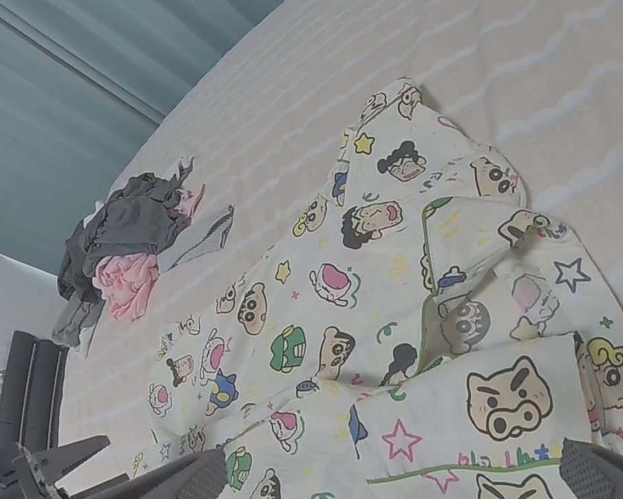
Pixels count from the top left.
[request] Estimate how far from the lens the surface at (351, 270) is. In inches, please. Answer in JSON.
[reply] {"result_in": 13.1}
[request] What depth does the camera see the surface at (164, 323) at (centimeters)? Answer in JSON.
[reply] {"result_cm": 59.1}
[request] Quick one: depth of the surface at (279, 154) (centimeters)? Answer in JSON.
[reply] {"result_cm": 54.2}
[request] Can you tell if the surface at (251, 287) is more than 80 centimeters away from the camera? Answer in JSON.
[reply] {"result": false}
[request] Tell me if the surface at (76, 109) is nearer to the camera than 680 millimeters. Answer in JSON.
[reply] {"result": false}
